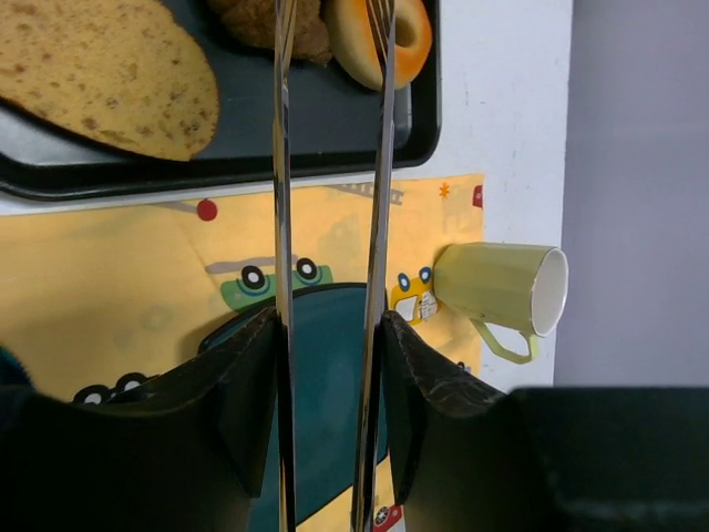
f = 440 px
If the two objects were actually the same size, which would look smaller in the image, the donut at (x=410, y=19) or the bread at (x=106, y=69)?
The donut.

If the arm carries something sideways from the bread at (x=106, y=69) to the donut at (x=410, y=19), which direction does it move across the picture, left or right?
Right.

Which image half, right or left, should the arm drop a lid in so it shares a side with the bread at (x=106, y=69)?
Left.

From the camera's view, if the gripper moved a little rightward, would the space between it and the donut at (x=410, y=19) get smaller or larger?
Smaller.

